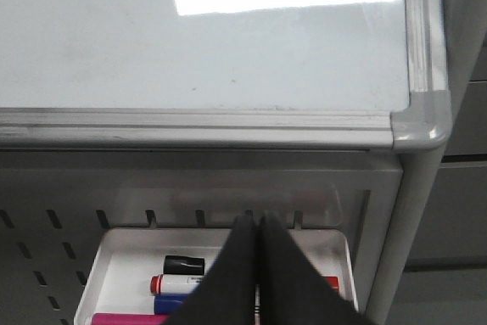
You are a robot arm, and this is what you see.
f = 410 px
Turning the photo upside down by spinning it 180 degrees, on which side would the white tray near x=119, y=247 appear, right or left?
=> Right
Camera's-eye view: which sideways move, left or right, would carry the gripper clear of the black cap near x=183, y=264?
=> Right
